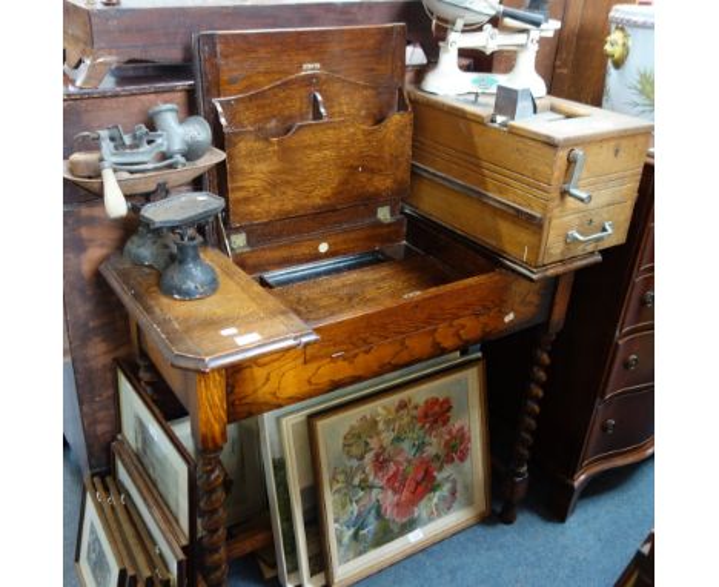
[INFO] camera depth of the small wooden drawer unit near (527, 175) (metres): 2.41
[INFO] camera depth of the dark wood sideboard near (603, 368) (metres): 2.79
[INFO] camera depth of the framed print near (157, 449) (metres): 2.53
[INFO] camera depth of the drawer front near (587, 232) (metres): 2.50
